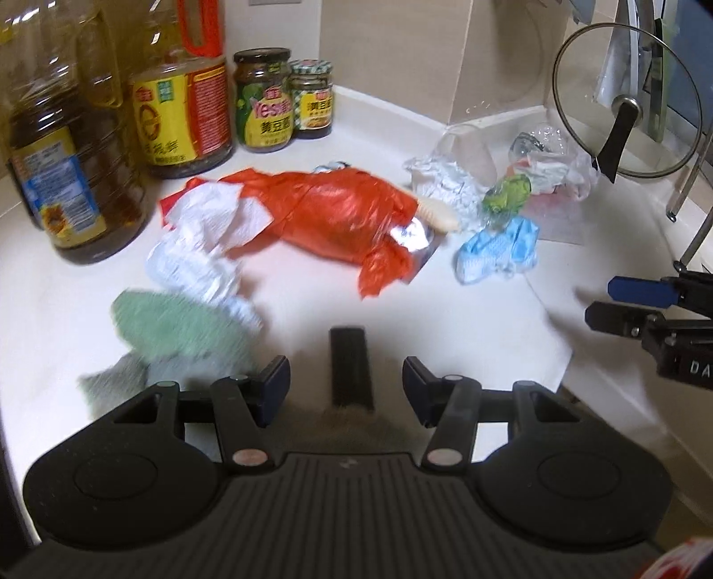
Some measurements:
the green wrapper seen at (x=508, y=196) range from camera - 264 mm.
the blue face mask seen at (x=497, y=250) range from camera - 239 mm.
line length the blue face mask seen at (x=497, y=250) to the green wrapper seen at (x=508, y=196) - 63 mm.
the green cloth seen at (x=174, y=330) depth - 139 mm.
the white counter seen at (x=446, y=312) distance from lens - 230 mm.
